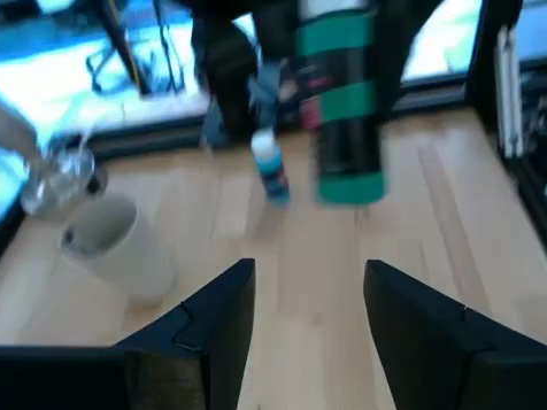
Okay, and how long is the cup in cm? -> 13.0
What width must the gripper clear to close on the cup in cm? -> 7.4
